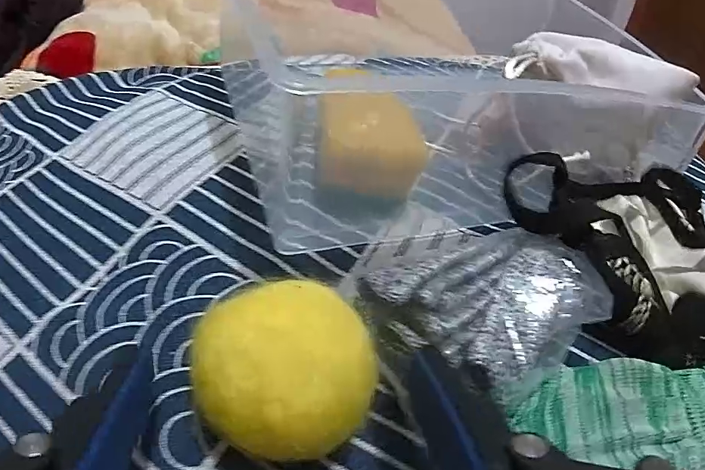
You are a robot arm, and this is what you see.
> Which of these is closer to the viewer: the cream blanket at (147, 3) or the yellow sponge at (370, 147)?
the yellow sponge
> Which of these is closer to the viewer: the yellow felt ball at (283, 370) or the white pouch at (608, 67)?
the yellow felt ball
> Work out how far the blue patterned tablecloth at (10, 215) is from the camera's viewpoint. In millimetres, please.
177 millimetres
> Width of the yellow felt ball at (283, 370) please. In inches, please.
1.8 inches
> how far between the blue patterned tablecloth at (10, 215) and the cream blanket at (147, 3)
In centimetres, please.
53.6 centimetres
